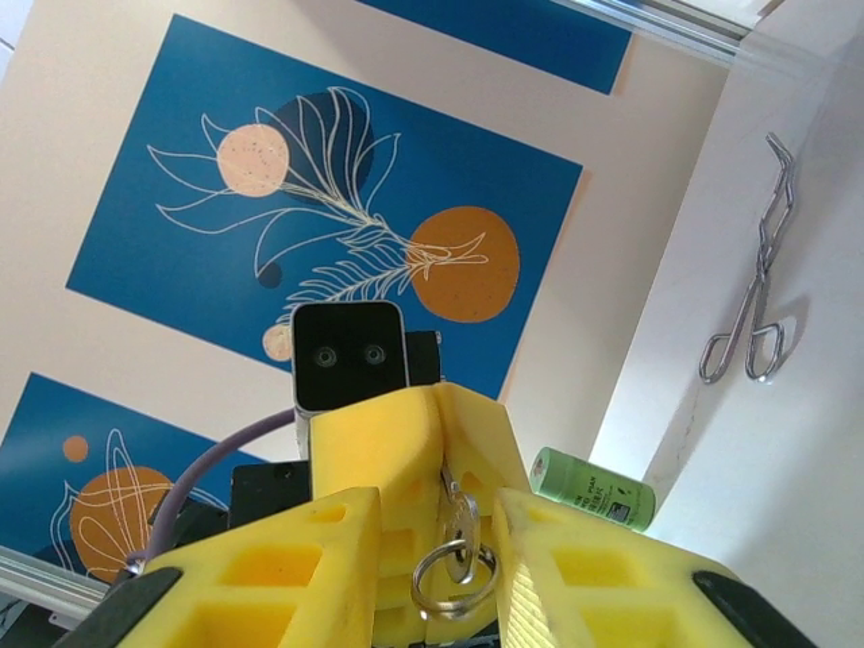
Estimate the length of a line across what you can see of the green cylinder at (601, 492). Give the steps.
Real size ~ 11.6 cm
Edge pixels: (532, 467), (653, 512)
Size in the image = sqrt((653 - 532)**2 + (512 - 467)**2) = 129 px
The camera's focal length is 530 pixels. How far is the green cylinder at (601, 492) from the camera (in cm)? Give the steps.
Distance = focal length * real size / size in the image = 530 * 11.6 / 129 = 47.7 cm
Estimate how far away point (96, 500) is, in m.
0.737
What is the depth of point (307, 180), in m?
0.746
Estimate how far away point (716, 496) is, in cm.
41.0
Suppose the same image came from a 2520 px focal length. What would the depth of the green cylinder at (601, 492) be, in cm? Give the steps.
Distance = focal length * real size / size in the image = 2520 * 11.6 / 129 = 226.6 cm
